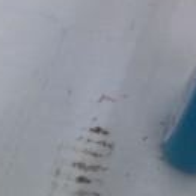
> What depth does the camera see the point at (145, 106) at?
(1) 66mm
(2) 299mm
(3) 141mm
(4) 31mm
2
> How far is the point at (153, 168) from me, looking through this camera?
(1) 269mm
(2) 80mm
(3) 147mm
1
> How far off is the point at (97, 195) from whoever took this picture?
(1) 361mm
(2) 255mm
2
